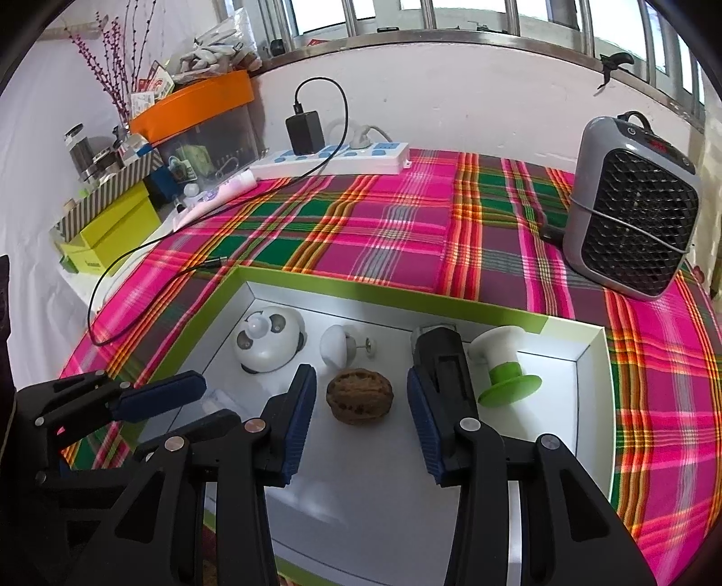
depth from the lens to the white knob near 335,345 About 14.5 centimeters.
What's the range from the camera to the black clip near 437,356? I'd estimate 13.0 centimeters.
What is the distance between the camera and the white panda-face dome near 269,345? It's about 15.8 centimeters away.
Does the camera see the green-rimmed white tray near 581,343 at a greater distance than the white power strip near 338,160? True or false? False
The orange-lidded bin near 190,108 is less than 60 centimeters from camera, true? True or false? True
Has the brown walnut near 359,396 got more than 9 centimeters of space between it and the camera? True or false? True
